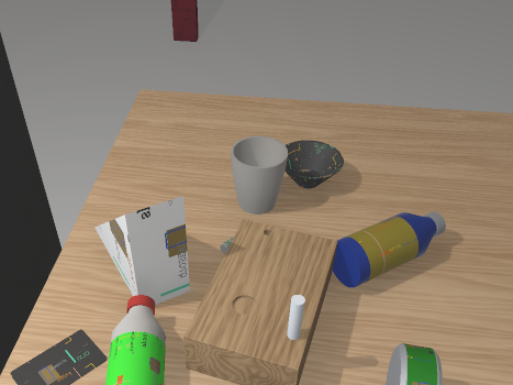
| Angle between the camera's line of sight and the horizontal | 38° |
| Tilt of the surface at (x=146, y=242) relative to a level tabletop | 90° |
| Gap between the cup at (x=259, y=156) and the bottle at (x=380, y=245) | 12 cm |
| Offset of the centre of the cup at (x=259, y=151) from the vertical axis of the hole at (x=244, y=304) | 23 cm |
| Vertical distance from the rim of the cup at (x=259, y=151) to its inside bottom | 8 cm |
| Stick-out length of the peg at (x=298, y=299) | 5 cm |
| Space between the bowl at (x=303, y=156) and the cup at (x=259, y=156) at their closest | 1 cm |
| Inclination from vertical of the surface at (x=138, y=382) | 74° |
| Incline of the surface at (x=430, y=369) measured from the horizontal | 3° |
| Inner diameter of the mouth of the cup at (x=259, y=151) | 7 cm |
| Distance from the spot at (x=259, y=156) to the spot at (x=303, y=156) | 9 cm |
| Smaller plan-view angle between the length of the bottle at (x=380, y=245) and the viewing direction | 56° |
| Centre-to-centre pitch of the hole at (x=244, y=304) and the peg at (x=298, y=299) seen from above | 6 cm |
